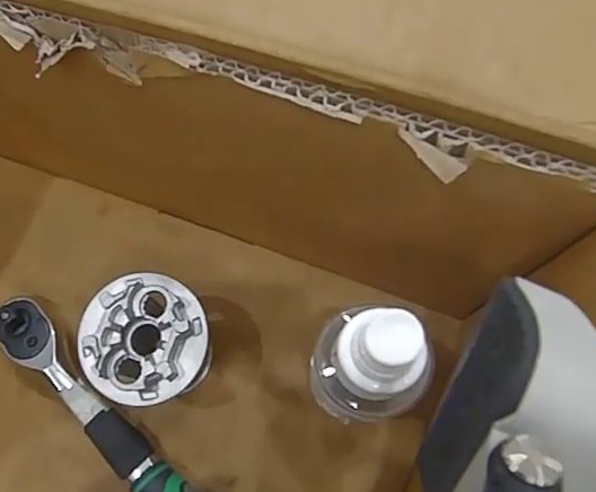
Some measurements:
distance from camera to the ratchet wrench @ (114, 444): 24.9 cm.
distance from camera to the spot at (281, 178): 20.0 cm.
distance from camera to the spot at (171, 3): 15.1 cm.
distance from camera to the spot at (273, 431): 26.7 cm.
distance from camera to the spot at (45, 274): 29.1 cm.
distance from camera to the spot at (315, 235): 24.4 cm.
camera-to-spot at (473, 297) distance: 24.5 cm.
